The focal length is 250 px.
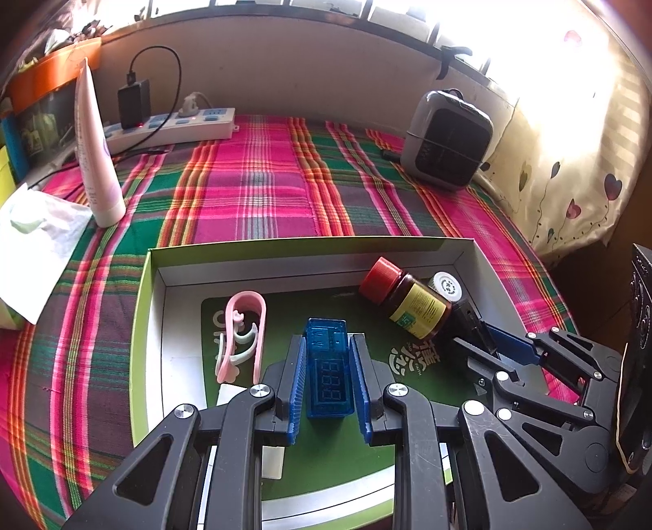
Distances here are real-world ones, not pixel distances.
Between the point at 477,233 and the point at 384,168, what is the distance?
151 millimetres

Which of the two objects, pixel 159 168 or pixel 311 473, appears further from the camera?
pixel 159 168

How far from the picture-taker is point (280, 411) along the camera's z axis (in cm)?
7.1

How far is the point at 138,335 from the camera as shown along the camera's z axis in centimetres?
9.0

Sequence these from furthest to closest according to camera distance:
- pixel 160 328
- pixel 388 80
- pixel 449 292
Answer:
pixel 388 80 > pixel 449 292 > pixel 160 328

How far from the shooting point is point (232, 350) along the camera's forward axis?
0.374 feet

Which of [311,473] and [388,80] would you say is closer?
[311,473]

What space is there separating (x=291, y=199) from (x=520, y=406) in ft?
0.751

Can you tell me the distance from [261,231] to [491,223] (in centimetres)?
32.5

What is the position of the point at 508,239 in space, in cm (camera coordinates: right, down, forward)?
(26.7, -5.5, 29.3)

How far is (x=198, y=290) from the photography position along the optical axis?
0.142 metres

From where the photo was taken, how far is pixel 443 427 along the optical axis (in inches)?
2.44

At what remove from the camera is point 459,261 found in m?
0.204

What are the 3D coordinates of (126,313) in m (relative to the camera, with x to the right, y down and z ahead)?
(-0.125, 0.023, 0.121)

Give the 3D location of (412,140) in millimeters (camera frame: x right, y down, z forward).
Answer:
(114, -179, 278)

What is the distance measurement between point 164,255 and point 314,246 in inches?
3.45

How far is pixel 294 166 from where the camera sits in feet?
0.851

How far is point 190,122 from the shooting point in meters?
0.247

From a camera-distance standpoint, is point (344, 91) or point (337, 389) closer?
point (337, 389)

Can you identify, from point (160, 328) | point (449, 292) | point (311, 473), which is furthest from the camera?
point (449, 292)

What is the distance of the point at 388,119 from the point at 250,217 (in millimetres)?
395

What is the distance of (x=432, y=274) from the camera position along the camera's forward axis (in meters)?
0.197

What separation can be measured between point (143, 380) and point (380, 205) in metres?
0.247
